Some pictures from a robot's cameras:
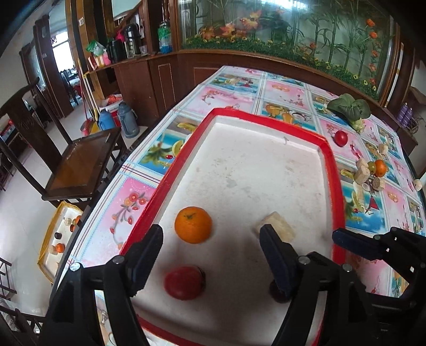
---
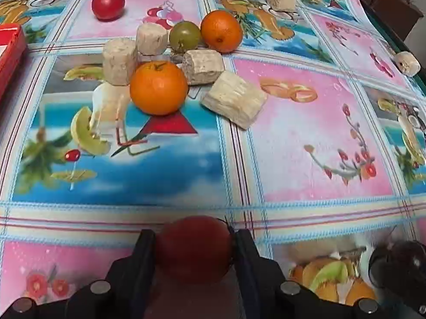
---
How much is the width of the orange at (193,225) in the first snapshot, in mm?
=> 34
